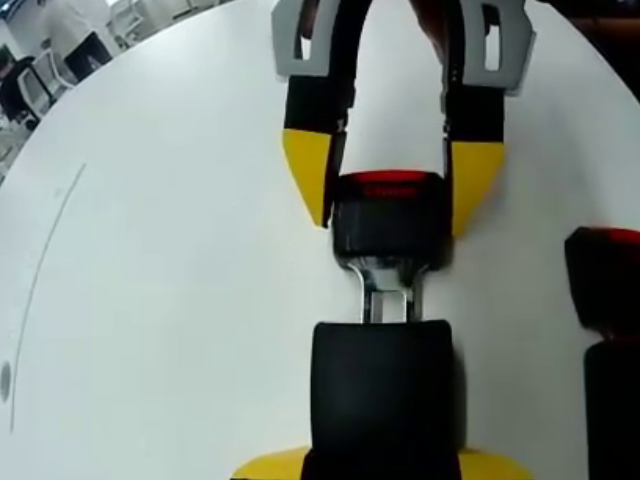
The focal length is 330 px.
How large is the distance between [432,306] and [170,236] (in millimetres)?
159

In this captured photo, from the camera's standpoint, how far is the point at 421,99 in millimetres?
205

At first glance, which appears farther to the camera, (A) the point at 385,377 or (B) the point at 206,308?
(B) the point at 206,308

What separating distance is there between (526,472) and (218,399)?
0.426 ft

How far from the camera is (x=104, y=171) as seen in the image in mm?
268

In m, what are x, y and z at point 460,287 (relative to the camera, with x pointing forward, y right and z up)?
(0.136, 0.062, -0.020)

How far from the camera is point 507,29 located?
0.088 m

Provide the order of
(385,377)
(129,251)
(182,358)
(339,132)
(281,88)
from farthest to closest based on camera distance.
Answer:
1. (281,88)
2. (129,251)
3. (182,358)
4. (339,132)
5. (385,377)

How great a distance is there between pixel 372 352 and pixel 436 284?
0.053 metres

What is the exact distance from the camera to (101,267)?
204 mm

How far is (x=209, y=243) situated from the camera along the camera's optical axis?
0.183 metres

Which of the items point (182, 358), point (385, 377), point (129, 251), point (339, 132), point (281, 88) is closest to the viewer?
point (385, 377)

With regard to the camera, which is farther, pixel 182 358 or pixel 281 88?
pixel 281 88

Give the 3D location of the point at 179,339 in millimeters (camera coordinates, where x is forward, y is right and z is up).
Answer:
(158, -75, -49)

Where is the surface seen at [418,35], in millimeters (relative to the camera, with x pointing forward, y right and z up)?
(257, 79, 194)

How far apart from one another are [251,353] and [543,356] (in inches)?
5.15

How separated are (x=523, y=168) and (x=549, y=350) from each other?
10.3 centimetres

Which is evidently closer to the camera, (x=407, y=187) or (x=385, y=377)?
(x=385, y=377)

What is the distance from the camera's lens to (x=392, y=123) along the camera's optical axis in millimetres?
197

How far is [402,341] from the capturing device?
0.102 m

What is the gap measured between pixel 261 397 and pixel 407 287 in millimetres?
80

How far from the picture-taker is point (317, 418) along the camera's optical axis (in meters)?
0.098

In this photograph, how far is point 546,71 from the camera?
0.204m
